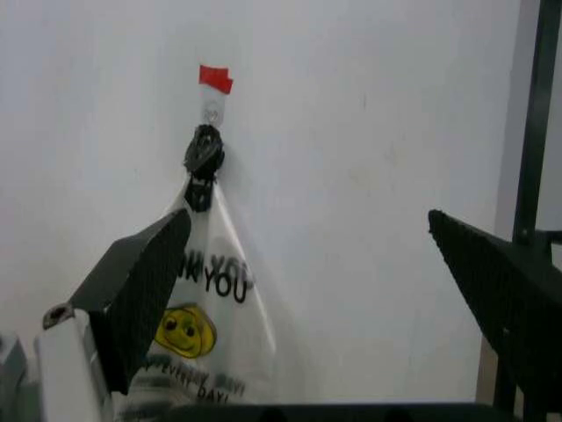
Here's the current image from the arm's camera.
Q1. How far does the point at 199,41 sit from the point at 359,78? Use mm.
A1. 286 millimeters

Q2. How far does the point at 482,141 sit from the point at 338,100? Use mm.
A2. 259 millimeters

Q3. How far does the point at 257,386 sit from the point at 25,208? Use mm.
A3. 479 millimeters

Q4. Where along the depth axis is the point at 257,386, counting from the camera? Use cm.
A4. 44.9 centimeters

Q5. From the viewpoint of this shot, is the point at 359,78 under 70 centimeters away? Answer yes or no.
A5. Yes

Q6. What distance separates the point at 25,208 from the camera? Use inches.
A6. 20.3 inches

